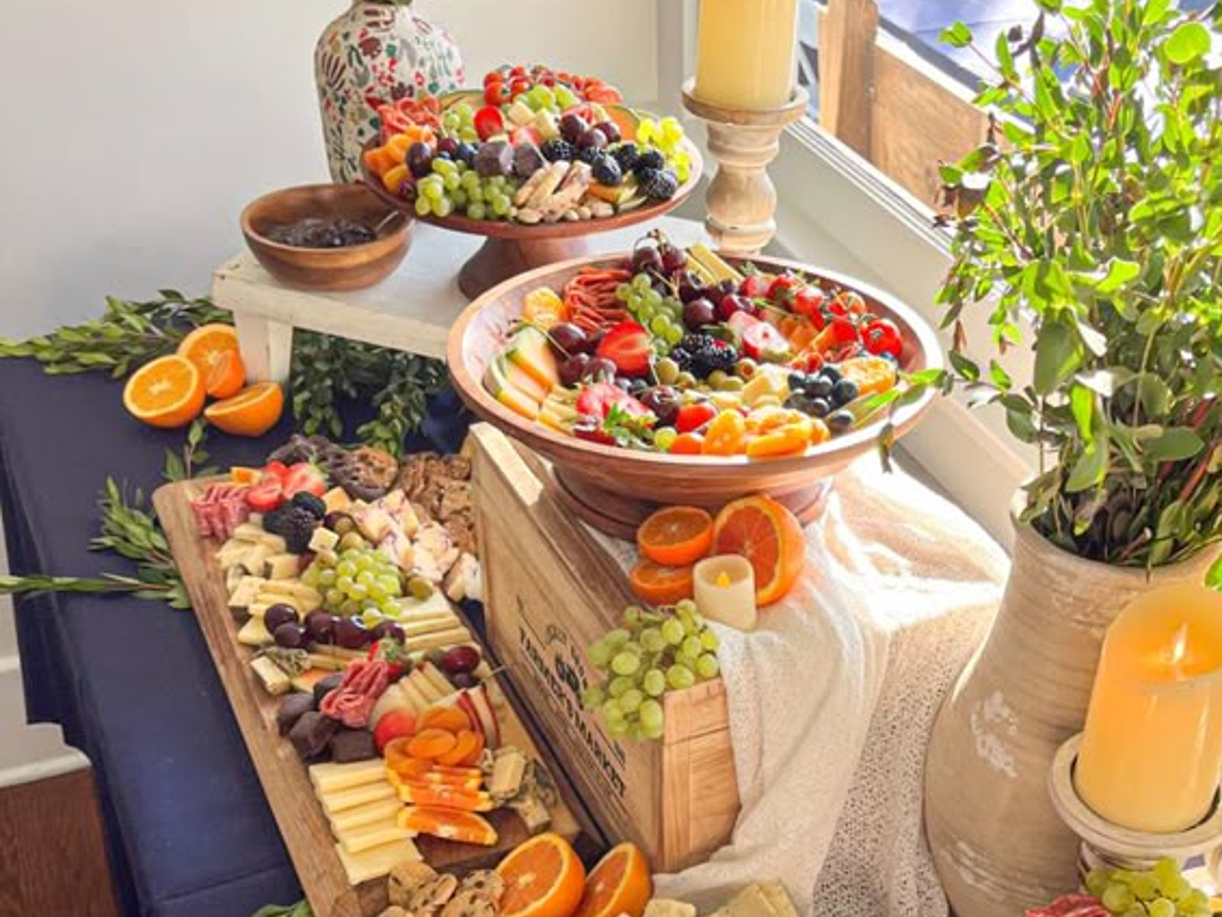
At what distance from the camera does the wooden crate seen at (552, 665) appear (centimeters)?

Maybe 160.2 centimeters.

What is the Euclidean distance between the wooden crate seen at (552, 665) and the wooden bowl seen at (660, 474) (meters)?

Roughly 0.234 meters.

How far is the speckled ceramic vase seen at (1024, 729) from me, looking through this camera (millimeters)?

Roughly 1353 millimeters from the viewpoint.

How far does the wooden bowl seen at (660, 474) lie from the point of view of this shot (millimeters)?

I'd estimate 1415 millimeters.

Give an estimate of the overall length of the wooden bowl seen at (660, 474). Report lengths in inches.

It's about 11.2 inches long.

